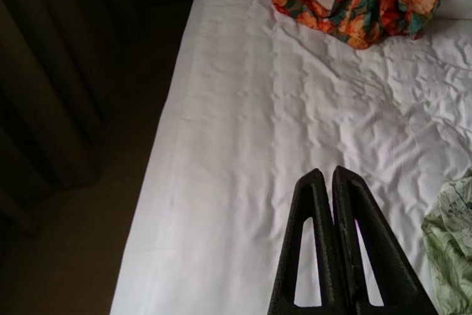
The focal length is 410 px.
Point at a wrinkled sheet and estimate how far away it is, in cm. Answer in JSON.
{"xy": [290, 102], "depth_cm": 82.1}
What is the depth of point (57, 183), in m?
1.38
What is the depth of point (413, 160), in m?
0.74
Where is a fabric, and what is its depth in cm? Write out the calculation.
Pixel: (385, 0)
Edges: (276, 8), (435, 8)
Apparent size = 435 - 276 = 159 px
True size ≈ 36.6 cm
Depth = focal length * true size / apparent size = 410 * 36.6 / 159 = 94.4 cm
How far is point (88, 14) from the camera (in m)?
1.50
